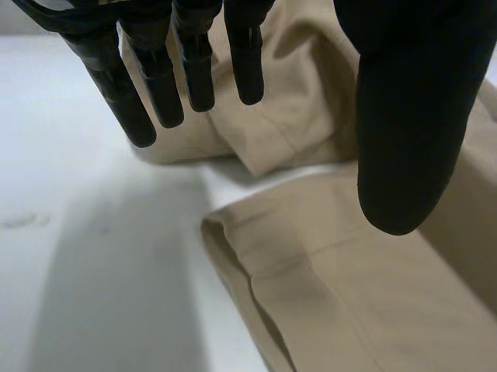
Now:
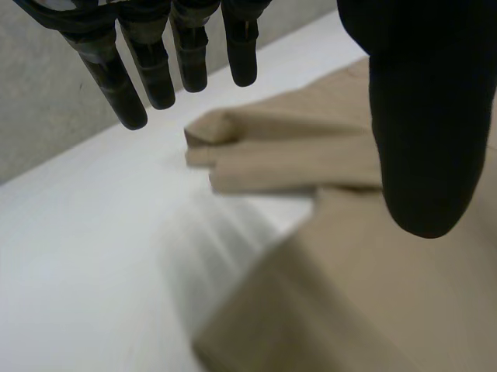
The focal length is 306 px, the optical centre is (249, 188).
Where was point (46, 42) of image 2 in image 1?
out of view
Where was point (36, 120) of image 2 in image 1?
out of view
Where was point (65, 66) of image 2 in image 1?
out of view
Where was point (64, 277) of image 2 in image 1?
[55, 124]
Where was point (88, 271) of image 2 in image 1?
[84, 128]
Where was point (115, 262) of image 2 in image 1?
[116, 130]
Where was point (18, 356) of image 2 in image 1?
out of view
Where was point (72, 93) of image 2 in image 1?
out of view
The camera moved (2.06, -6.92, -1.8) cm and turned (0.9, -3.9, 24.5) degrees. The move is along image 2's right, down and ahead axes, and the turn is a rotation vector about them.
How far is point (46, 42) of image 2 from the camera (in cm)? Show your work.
In image 1: out of view, so can't triangulate
Depth by eye ≈ 56.3 cm
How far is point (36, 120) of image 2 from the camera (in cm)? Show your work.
In image 1: out of view, so can't triangulate
Depth by eye ≈ 60.8 cm
